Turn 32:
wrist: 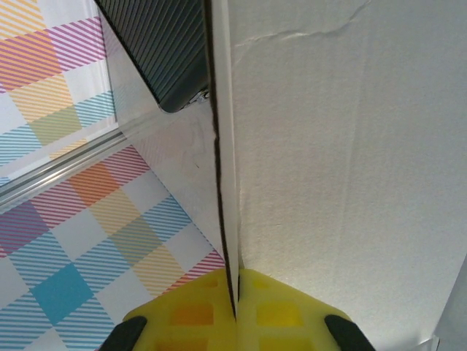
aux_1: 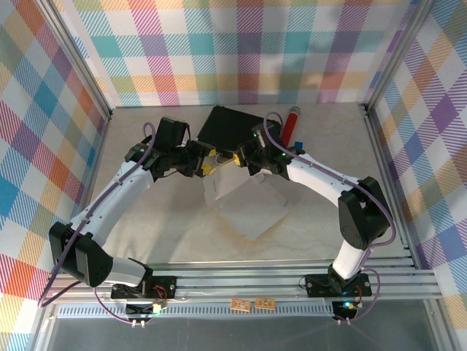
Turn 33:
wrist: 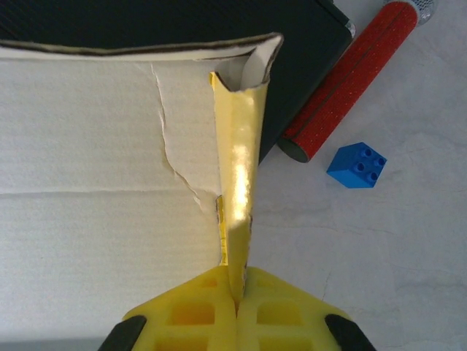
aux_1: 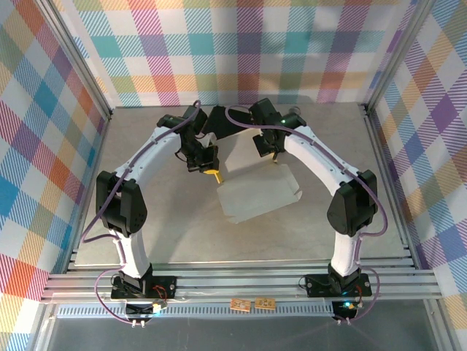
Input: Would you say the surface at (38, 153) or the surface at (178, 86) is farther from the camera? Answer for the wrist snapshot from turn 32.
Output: Of the surface at (38, 153) and the surface at (178, 86), the one with the larger depth is the surface at (38, 153).
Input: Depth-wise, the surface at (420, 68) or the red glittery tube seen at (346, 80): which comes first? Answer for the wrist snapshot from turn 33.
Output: The surface at (420, 68) and the red glittery tube seen at (346, 80) differ in depth, and the closer of them is the red glittery tube seen at (346, 80).
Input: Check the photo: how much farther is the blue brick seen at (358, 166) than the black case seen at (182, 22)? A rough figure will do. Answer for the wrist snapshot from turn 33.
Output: The depth of the blue brick seen at (358, 166) exceeds that of the black case seen at (182, 22) by 5 centimeters.
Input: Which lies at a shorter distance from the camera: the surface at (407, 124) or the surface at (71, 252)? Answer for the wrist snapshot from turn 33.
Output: When the surface at (407, 124) and the surface at (71, 252) are compared by distance to the camera, the closer is the surface at (71, 252).
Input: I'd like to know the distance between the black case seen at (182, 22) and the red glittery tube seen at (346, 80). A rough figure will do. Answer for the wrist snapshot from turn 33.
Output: The distance of the black case seen at (182, 22) from the red glittery tube seen at (346, 80) is about 16 centimeters.
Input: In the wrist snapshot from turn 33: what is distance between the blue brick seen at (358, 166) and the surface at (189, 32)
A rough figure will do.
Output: The distance of the blue brick seen at (358, 166) from the surface at (189, 32) is about 18 centimeters.
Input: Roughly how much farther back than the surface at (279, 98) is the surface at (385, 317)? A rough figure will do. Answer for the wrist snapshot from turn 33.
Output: The distance from the camera to the surface at (385, 317) minus the distance to the surface at (279, 98) comes out to 8 centimeters.
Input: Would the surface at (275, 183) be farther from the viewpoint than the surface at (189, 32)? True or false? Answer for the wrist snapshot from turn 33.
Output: true
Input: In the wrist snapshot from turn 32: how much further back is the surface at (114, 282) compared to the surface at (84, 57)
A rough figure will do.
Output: The surface at (114, 282) sits deeper in the scene than the surface at (84, 57), by 13 centimeters.
